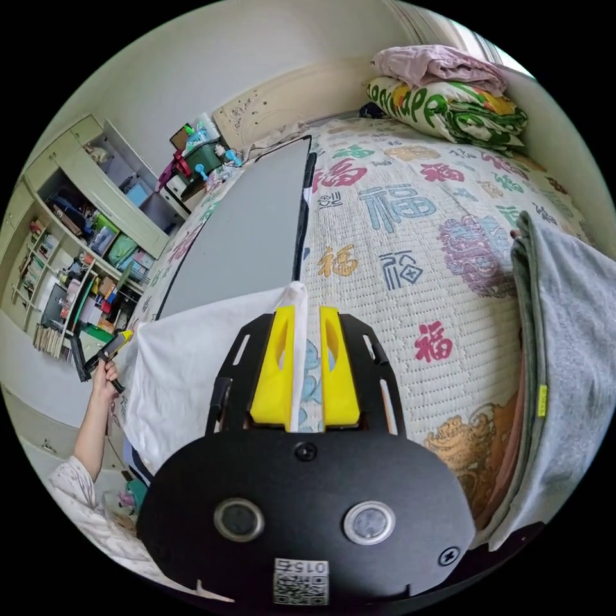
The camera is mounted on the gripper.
Operator: distance from camera to point x=442, y=269? Measure in mm. Number only.
Robot: 334
Operator: distance from camera to point x=235, y=196? Measure in mm. Number only.
Robot: 1022
Operator: distance from camera to point x=199, y=226? Measure in mm. Number only.
Robot: 1091
Operator: distance from camera to point x=199, y=433? Measure in mm. Number only.
Robot: 339
Operator: distance from camera to point x=362, y=154? Measure in mm. Number only.
Robot: 736
Operator: distance from camera to point x=202, y=373? Measure in mm. Number only.
Robot: 411
